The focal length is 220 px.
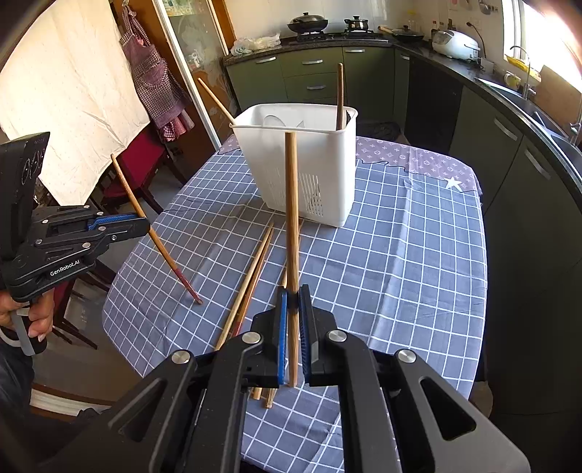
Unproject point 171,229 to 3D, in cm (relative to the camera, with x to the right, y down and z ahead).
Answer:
(-22.5, -2.1, 38.9)

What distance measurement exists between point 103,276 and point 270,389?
1.637 m

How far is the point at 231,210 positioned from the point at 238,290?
15.4cm

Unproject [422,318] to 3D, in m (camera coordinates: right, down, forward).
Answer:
(0.158, 0.093, 0.221)

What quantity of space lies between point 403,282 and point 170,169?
1.711 m

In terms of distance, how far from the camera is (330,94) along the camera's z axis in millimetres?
1474

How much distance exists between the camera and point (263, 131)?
22.1cm

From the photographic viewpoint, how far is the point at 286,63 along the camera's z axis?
4.142ft

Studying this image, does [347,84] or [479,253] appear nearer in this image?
[479,253]

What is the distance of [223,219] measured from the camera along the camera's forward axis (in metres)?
0.371

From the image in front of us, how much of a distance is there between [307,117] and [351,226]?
0.532 ft

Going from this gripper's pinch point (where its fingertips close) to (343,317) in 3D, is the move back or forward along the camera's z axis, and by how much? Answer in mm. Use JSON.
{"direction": "forward", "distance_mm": 116}

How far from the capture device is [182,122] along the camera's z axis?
114.8 cm

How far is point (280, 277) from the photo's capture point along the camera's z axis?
0.955ft

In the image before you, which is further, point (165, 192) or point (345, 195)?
point (165, 192)

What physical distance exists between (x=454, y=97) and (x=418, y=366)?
1.153 m

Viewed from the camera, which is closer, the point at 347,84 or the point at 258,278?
the point at 258,278

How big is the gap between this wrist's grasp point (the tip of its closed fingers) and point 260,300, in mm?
159

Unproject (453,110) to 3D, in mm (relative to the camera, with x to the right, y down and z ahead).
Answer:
(764, -602, 700)

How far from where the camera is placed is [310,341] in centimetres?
7.9

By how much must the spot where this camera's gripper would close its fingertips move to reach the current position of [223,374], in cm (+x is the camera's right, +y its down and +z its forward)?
(-2.1, 0.5, -7.1)

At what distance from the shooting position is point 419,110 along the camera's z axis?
1.057 metres

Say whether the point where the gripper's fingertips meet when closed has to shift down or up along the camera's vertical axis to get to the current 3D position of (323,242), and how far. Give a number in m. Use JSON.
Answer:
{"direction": "up", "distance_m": 0.033}

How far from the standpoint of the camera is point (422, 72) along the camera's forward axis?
83.0 cm

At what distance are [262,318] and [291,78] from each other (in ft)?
5.861

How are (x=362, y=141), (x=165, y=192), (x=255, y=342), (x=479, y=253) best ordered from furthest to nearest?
(x=165, y=192) > (x=362, y=141) > (x=479, y=253) > (x=255, y=342)

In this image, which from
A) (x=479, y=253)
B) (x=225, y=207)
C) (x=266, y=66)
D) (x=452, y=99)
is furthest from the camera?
(x=266, y=66)
